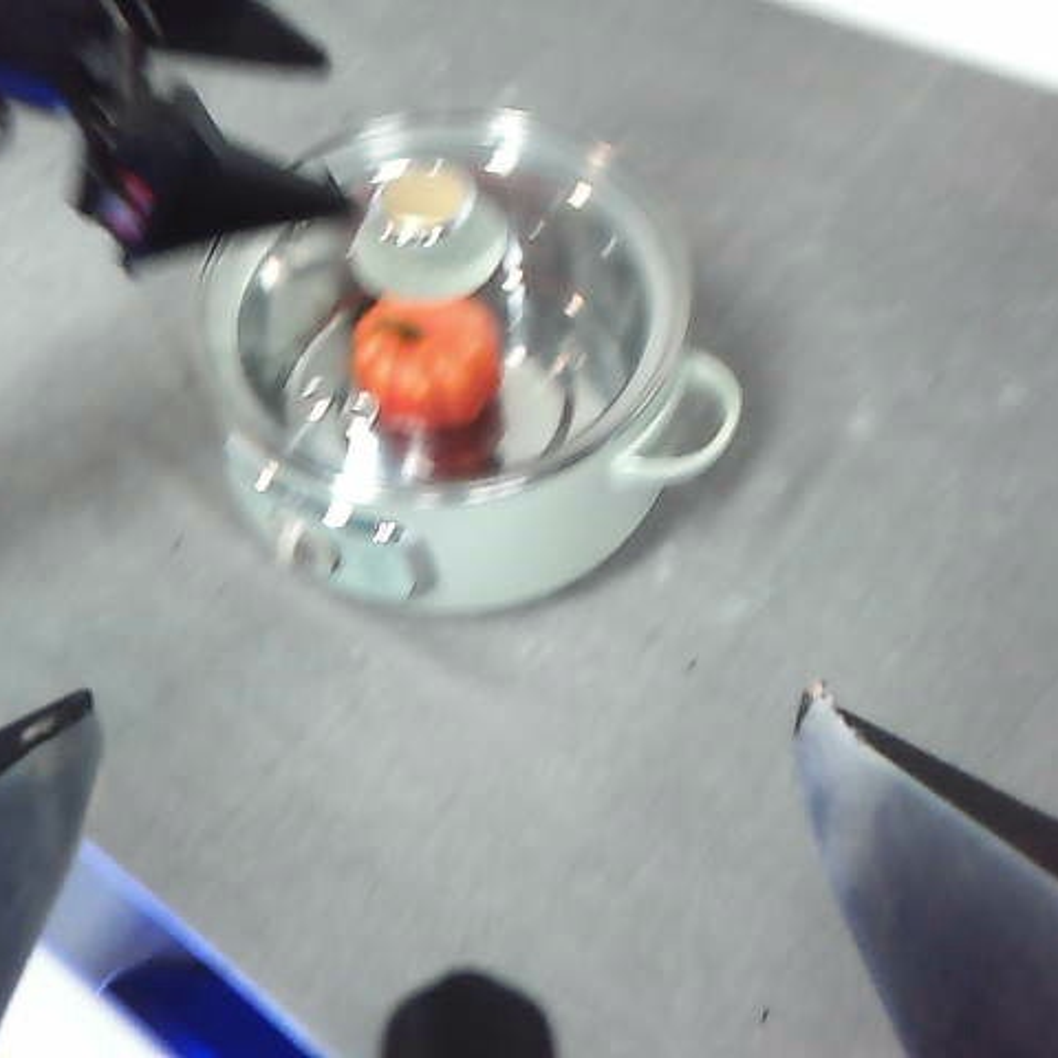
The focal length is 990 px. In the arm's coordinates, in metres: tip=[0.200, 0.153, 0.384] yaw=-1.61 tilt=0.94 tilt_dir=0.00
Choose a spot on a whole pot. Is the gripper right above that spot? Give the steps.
Whole pot: pixel (466, 353)
Spot straight below the gripper: (477, 1003)
Offset right in the picture ≈ -0.004 m
Offset up in the picture ≈ 0.293 m
Picture right, in the arm's axes = (cos(yaw), sin(yaw)) = (cos(-1.61), sin(-1.61)) = (-0.039, -0.999)
Picture up, in the arm's axes = (-sin(yaw), cos(yaw)) = (0.999, -0.039)
Move = offset right × picture right + offset up × picture up = -0.004 × (-0.039, -0.999) + 0.293 × (0.999, -0.039) = (0.293, -0.007) m
New position = tip + move = (0.200, 0.153) + (0.293, -0.007) = (0.493, 0.146) m
Distance to move = √(0.293² + (-0.007)²) = 0.293 m
Lined up (within 0.02 m)? 0.293 ≥ 0.02, so no
